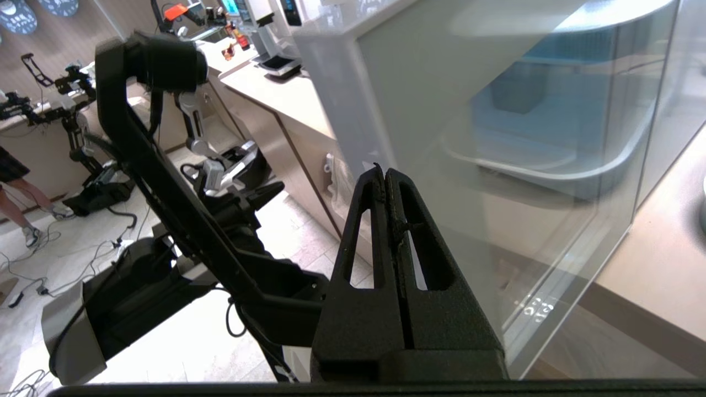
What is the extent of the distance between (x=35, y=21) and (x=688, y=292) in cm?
465.5

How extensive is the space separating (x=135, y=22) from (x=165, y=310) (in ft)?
13.209

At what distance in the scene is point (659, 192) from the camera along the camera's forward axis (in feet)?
1.895

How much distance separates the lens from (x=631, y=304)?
0.480m

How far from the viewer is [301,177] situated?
67.86 inches

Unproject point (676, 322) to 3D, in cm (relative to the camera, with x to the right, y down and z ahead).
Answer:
(39.6, 15.1, 44.3)

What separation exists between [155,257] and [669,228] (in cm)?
77.2

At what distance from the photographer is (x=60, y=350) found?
1.714 ft

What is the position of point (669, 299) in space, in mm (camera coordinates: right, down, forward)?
(406, 129, 464)

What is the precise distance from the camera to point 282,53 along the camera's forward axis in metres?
1.599

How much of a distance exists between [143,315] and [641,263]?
0.745 m

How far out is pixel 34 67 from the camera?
3.311 meters

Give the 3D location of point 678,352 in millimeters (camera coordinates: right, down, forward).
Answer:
(403, 191, 450)

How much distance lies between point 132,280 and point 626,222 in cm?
74.9

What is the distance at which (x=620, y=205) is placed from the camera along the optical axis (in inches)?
20.22

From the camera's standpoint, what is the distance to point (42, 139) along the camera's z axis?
3.354 meters

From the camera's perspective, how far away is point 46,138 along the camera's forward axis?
3364 millimetres

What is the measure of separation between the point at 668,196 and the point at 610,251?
0.513 ft
